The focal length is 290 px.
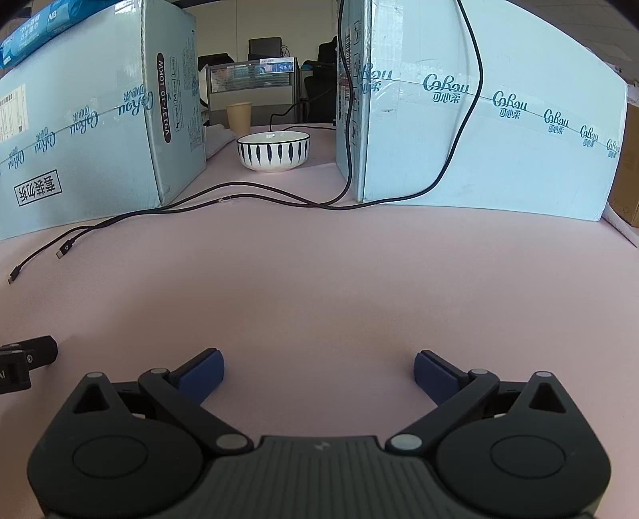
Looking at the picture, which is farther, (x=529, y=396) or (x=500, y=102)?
(x=500, y=102)

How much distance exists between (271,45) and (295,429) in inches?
159.26

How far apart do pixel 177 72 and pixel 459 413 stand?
0.438m

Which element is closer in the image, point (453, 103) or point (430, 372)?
point (430, 372)

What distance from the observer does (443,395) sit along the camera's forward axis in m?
0.101

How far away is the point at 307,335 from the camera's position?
171mm

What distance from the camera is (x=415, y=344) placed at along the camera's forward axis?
0.164 meters

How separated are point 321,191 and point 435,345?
249mm

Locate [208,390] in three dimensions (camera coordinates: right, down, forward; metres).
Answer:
(-0.047, 0.047, 0.118)

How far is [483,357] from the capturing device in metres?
0.153

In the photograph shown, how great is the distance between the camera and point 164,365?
15.0cm

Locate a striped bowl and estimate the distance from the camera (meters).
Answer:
(274, 151), 0.388 meters

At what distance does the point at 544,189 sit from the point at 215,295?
42.1 centimetres

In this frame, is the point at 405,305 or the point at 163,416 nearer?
the point at 163,416

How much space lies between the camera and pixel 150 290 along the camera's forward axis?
0.204 meters

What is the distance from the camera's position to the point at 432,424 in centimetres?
6.1

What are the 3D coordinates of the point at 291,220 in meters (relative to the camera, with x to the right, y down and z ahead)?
(-0.025, -0.061, 0.290)

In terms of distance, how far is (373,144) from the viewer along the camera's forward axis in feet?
0.907
